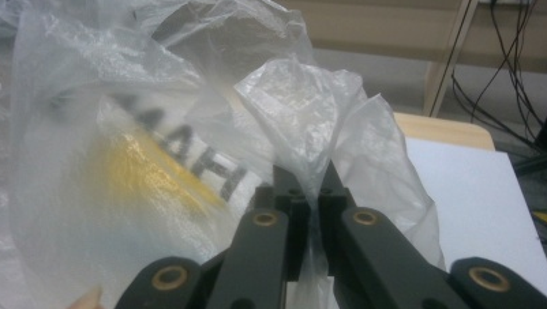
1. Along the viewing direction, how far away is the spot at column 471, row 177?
About 33 cm.
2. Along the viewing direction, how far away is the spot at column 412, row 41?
About 144 cm.
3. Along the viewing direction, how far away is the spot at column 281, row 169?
About 10 cm.
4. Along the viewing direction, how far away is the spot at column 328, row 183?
About 9 cm.
